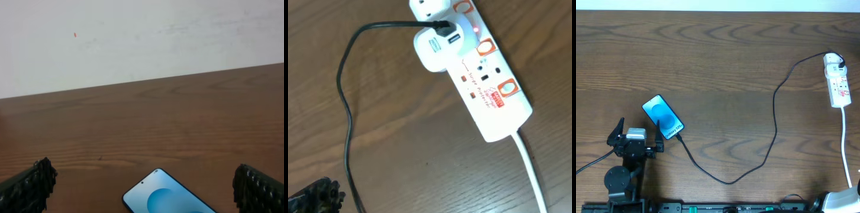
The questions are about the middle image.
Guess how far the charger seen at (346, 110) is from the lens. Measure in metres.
~0.402 metres
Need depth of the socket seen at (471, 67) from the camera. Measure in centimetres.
~31.8 centimetres
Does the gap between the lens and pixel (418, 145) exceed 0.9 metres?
no
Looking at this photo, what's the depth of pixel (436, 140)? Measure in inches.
~14.4 inches
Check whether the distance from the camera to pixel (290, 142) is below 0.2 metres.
no
